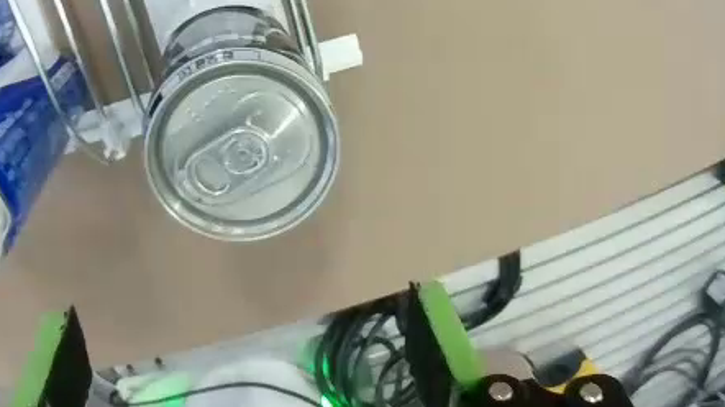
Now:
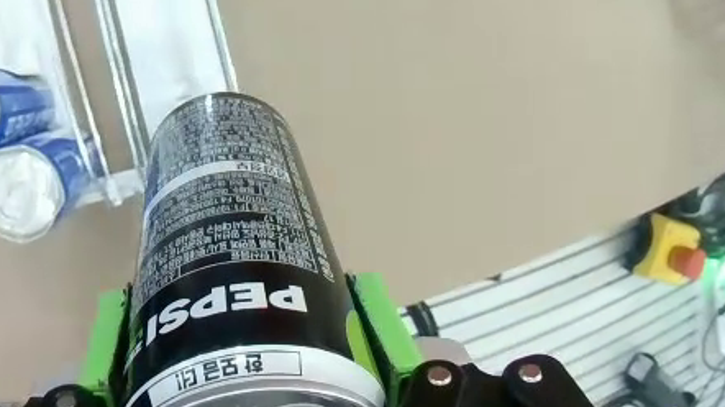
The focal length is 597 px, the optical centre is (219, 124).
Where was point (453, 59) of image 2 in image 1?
out of view
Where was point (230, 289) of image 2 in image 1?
moved
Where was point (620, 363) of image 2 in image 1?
[699, 280]
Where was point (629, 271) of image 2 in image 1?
[721, 182]
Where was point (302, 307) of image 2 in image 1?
moved
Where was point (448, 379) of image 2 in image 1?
on the gripper
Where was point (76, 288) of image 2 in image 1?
[73, 255]
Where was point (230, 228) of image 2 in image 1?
moved
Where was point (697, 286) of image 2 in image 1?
out of view
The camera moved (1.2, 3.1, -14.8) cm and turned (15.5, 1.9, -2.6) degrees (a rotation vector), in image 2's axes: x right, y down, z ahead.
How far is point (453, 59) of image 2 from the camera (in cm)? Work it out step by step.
Match in image 1: out of view, so can't triangulate
Depth ≈ 45.2 cm
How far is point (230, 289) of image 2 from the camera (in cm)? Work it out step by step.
Match in image 1: it moved, so can't triangulate
Depth ≈ 11.2 cm
